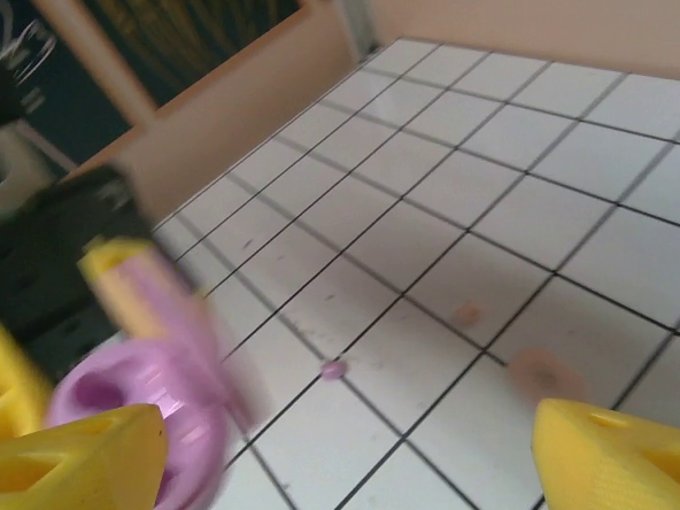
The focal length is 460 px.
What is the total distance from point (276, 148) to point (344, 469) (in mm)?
501

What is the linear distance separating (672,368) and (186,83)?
2.326 ft

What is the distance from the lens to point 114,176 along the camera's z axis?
0.586ft

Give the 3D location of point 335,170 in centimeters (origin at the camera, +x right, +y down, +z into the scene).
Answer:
(-0.6, -11.6, 62.5)

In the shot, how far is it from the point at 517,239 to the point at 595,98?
234mm

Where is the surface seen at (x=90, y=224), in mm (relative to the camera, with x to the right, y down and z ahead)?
(-89, -11, 160)

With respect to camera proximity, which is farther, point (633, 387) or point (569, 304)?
point (569, 304)

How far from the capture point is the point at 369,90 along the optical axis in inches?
28.94

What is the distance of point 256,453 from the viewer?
39.7cm

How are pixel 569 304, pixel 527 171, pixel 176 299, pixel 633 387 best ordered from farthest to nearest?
pixel 527 171
pixel 569 304
pixel 633 387
pixel 176 299

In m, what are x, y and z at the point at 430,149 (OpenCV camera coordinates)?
(0.116, -0.135, 0.585)

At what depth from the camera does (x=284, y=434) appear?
0.40 meters

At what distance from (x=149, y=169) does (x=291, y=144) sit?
231 millimetres

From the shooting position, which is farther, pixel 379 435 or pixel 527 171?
pixel 527 171

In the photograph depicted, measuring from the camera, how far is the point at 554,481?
84mm

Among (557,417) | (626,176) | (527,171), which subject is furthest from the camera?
(527,171)

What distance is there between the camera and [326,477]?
14.29 inches

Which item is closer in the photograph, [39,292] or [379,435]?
[39,292]

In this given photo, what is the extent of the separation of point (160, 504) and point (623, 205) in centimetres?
46.4

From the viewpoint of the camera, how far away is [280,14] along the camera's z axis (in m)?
0.76

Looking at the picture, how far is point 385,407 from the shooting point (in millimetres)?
384

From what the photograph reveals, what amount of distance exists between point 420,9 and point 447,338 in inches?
22.77

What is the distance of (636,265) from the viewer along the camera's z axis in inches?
15.25
